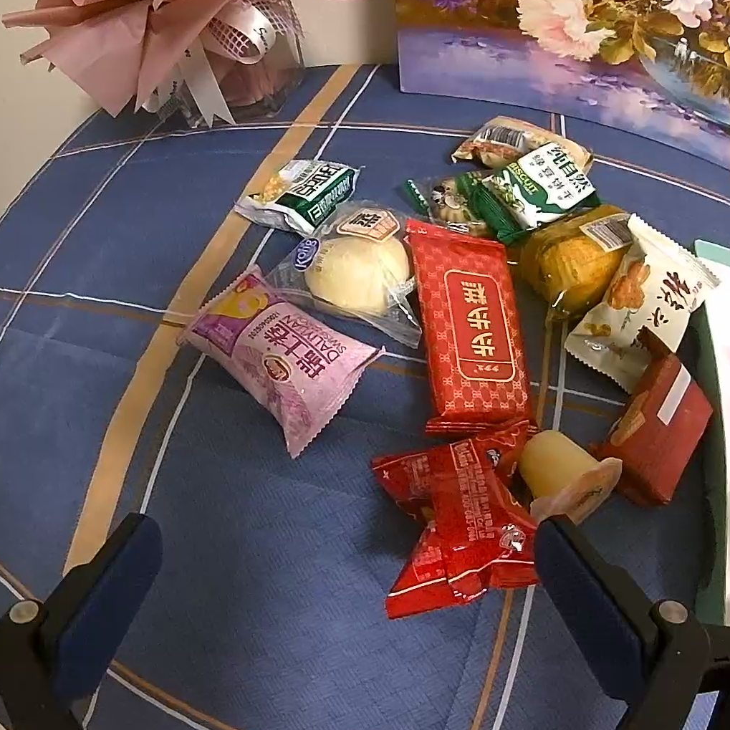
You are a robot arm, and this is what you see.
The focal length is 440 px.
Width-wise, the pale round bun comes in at 5.1 centimetres.
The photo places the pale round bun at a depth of 20.6 centimetres.
